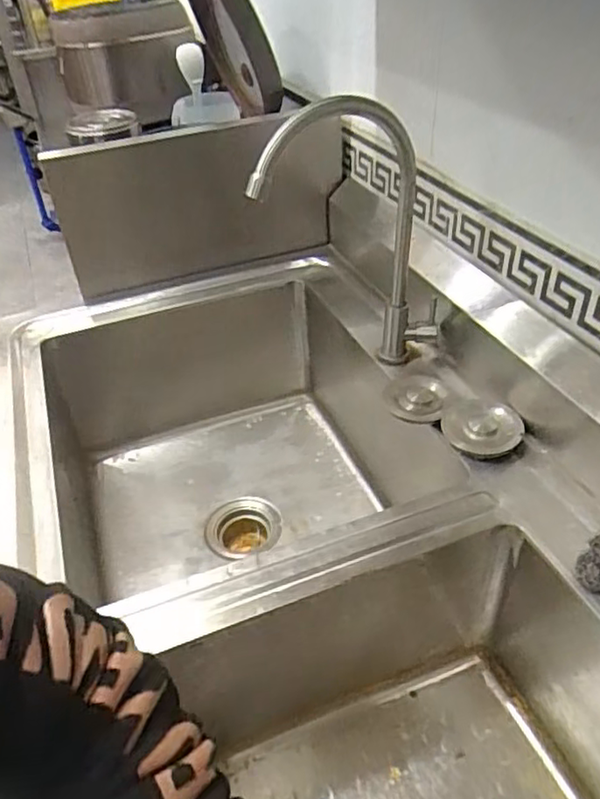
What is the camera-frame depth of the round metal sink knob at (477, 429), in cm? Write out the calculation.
Edge pixels: (440, 427), (525, 427)
Real span across the view ≈ 9.2 cm
Span in pixels = 525 - 440 = 85 px
Focal length ≈ 620 px
Depth = focal length · real span / span in pixels = 620 · 9.2 / 85 = 67.1 cm
